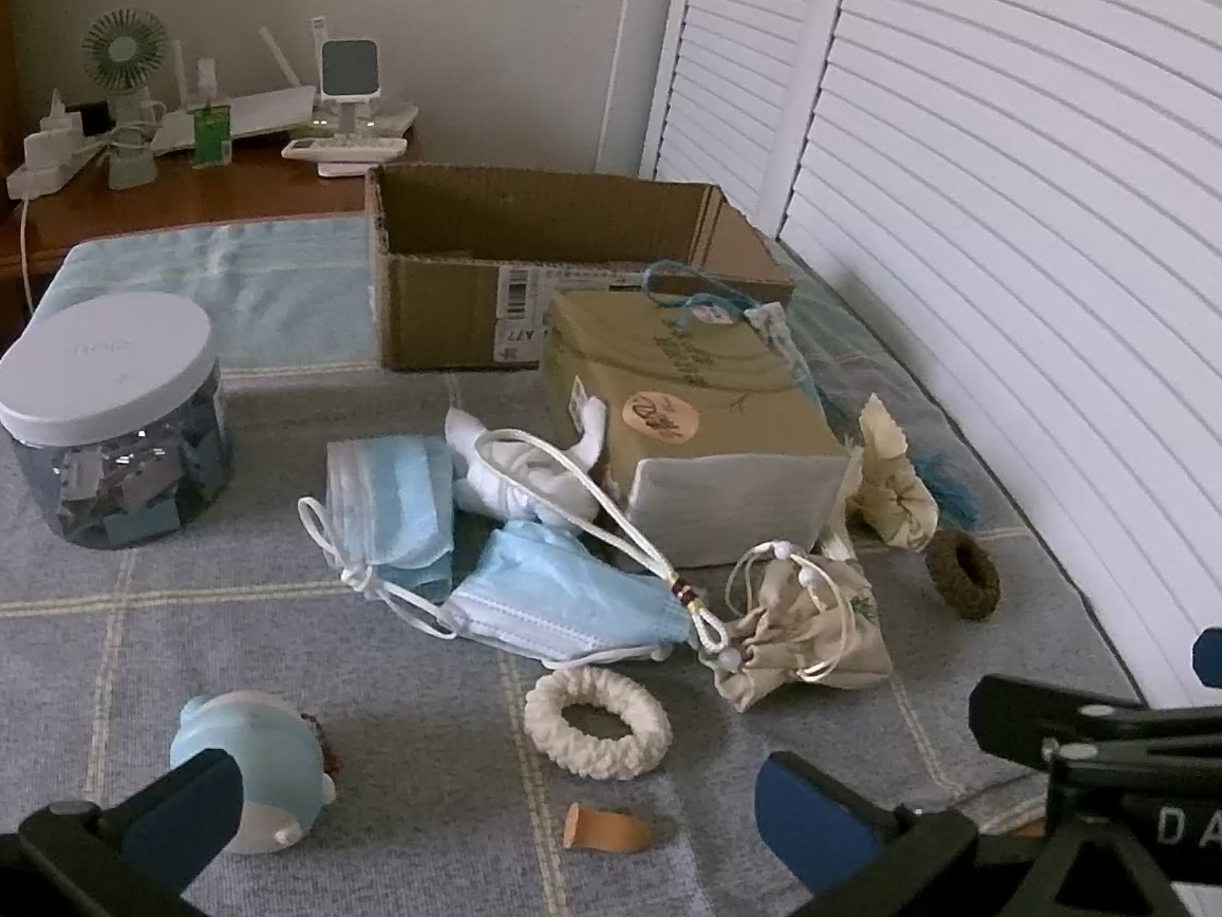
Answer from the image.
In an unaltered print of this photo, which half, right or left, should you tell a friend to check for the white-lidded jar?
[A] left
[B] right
[A]
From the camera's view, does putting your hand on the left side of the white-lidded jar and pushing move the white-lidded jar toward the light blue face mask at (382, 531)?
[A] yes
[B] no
[A]
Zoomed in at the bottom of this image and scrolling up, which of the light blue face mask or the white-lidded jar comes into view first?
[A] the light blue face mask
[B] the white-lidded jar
[A]
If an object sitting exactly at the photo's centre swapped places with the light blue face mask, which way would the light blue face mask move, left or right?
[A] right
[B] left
[A]
